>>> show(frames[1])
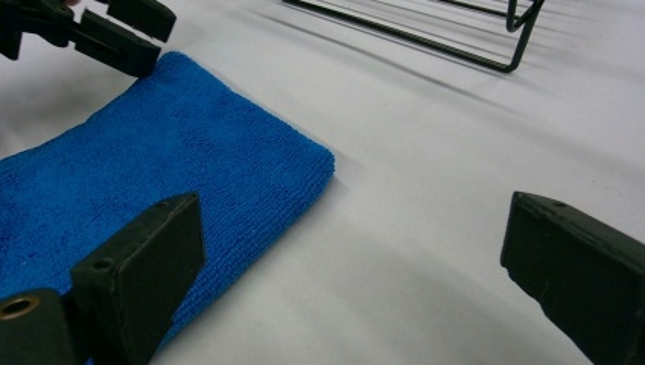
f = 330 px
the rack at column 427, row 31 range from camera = 22 centimetres
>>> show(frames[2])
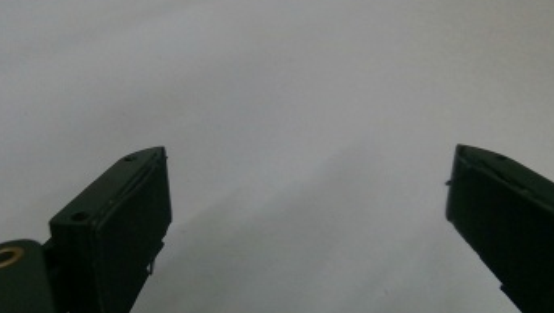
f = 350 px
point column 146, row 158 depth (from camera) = 8 centimetres
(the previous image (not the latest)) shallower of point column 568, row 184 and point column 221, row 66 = point column 568, row 184
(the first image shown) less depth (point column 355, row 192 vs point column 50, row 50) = point column 355, row 192
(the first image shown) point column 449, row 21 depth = 22 centimetres
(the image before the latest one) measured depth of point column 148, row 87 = 21 centimetres
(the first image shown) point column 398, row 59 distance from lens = 21 centimetres
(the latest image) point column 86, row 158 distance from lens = 14 centimetres
